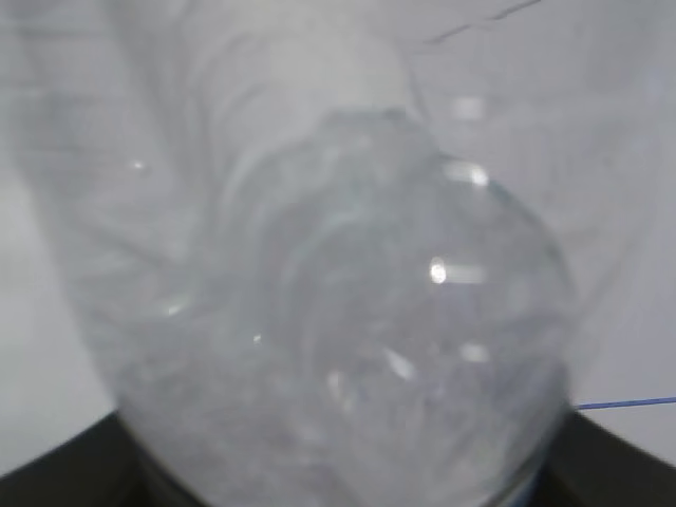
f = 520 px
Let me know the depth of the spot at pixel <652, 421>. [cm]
36.1
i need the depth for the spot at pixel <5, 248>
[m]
0.373
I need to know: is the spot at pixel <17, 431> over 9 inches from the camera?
yes
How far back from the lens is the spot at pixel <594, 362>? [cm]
37.4
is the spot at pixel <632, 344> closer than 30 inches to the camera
yes
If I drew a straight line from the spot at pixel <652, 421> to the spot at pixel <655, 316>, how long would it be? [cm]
7.3
